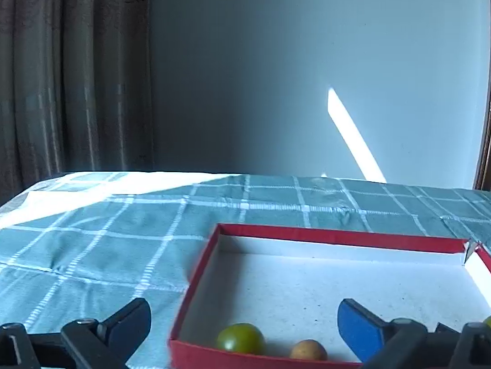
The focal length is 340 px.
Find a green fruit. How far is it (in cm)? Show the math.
Pixel: (243, 338)
Edges: (218, 335), (264, 339)
Size in the image = √((264 - 218)² + (339 - 335)²) = 46 px
True size ≈ 3.2 cm
Distance from the camera = focal length × true size / size in the image = 340 × 3.2 / 46 = 23.7 cm
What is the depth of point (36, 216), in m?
0.46
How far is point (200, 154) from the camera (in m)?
1.29
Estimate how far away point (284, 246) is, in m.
0.38
